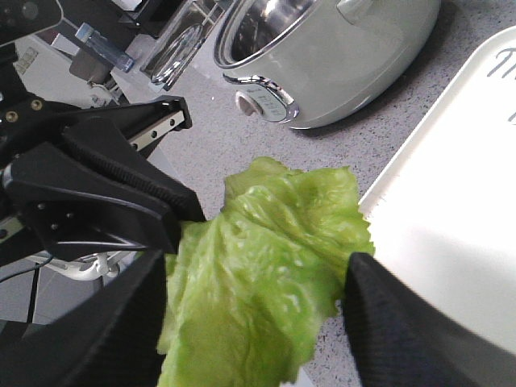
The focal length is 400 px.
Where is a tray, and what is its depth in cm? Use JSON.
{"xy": [439, 205], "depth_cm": 31.5}
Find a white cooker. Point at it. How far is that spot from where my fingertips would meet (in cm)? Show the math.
Where the fingertips would meet: pixel (256, 280), depth ≈ 12.0 cm
White cooker: pixel (305, 62), depth ≈ 37.8 cm
Forward = object depth − fingertip depth = 37.8 − 12.0 = 25.8 cm
Right of the fingertips ≈ 4.6 cm
Down from the fingertips ≈ -14.2 cm
Straight-line distance = √(forward² + right² + down²) = √(25.8² + 4.6² + (-14.2)²) = 29.8 cm
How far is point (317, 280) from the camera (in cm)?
12.0
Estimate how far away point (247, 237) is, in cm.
13.4
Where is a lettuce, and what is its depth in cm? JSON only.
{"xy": [256, 273], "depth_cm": 12.5}
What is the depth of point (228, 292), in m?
0.125
